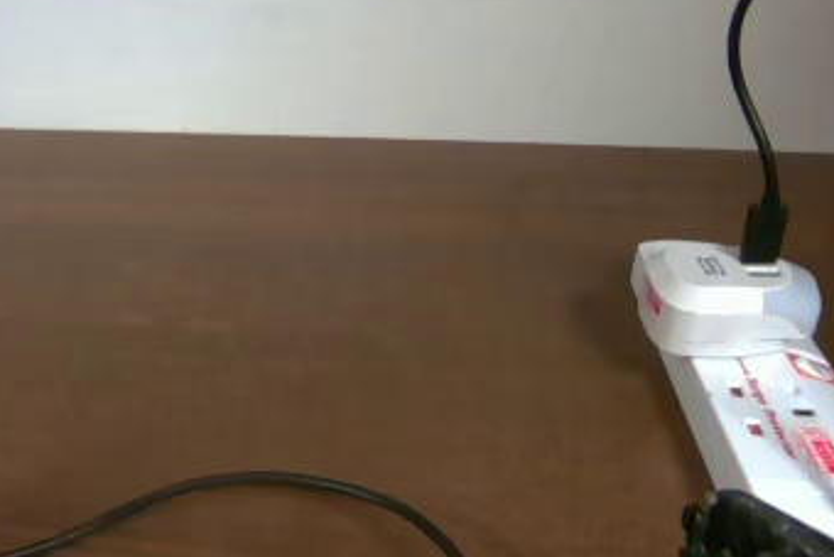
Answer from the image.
(1) Align with the white adapter seen at (795, 450): left or right?
Solution: Right.
(2) Estimate the camera's range to the white adapter seen at (795, 450). No need to be exact.
Solution: 30 centimetres.
